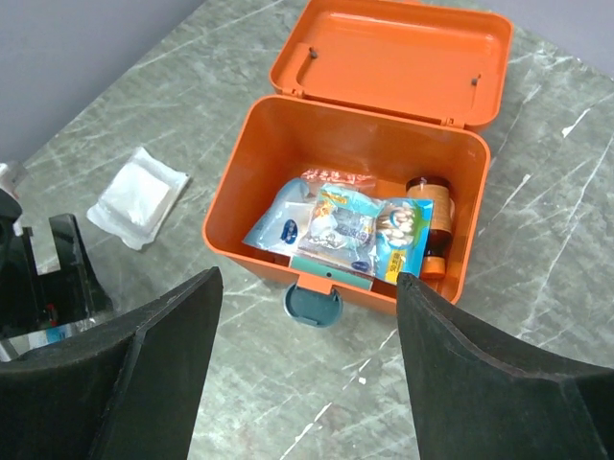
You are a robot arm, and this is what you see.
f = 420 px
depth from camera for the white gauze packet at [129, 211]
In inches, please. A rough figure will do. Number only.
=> 20
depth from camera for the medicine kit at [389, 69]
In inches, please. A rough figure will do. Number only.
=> 17
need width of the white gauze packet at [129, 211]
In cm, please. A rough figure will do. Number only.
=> 8
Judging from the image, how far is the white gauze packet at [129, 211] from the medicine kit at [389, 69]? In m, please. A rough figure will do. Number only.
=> 0.34
